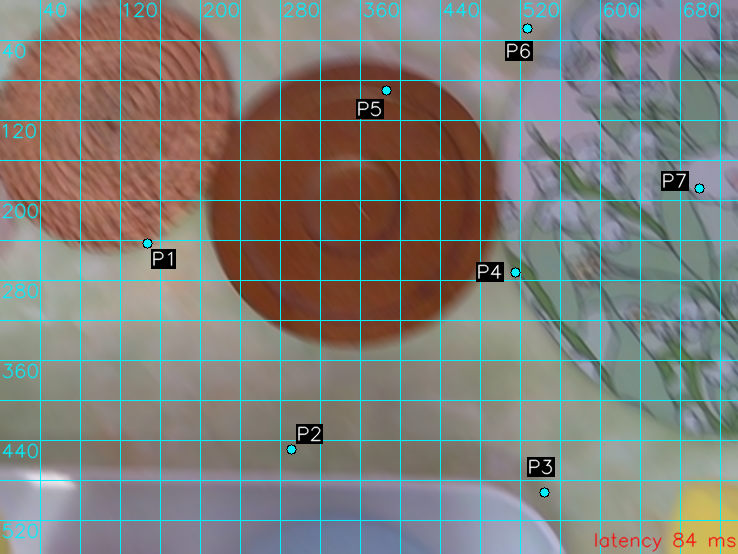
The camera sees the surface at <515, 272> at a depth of 10 inches.
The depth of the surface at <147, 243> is 11 inches.
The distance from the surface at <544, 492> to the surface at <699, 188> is 5 inches.
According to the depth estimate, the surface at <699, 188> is 10 inches from the camera.
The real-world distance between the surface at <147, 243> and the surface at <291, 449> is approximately 4 inches.
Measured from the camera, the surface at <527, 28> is 10 inches away.
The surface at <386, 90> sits 10 inches from the camera.
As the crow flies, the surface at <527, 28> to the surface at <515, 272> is 4 inches.
